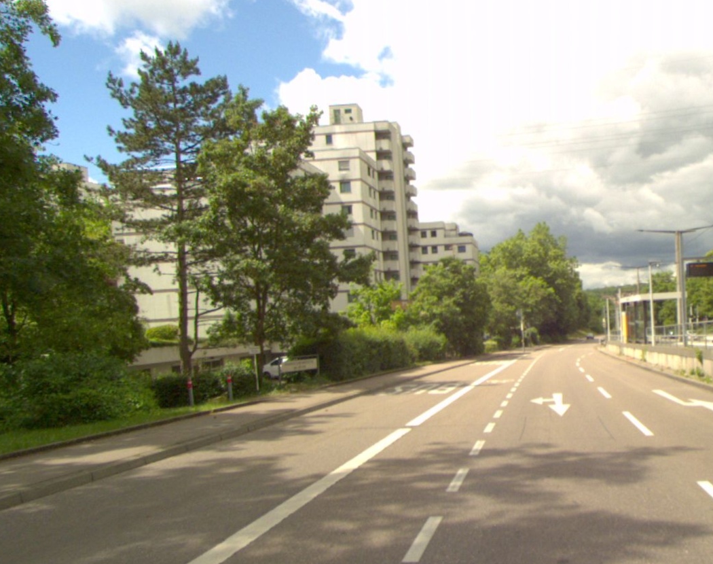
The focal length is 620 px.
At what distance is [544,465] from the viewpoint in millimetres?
7387

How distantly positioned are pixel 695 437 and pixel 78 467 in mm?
8894

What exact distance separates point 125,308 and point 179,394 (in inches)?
528

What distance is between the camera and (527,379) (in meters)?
22.8

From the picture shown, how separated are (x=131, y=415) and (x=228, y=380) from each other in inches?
209

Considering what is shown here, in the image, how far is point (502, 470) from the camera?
7.45m

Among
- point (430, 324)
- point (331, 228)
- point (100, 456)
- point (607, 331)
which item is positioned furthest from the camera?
point (607, 331)

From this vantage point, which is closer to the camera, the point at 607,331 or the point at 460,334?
the point at 460,334

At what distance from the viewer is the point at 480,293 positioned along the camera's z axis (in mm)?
43826

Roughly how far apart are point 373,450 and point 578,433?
337cm

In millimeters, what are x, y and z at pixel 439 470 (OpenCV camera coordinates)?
(1092, 2414, 7825)

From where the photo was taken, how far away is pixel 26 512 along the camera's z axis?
762cm

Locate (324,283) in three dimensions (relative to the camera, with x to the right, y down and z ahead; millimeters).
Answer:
(-799, 91, 23123)

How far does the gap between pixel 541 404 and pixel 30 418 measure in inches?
431

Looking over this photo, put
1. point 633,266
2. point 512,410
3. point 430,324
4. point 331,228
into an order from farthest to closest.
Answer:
point 633,266 > point 430,324 > point 331,228 > point 512,410

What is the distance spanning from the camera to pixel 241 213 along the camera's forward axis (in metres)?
19.9

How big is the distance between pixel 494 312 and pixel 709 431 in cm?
4674

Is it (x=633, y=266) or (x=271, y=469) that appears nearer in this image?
(x=271, y=469)

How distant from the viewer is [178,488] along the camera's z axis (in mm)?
8243

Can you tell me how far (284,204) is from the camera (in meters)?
21.7

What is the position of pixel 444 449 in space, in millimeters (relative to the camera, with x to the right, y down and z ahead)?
(1377, 2551, 9308)

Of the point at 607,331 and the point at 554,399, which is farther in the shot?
the point at 607,331

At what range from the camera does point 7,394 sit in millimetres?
16754
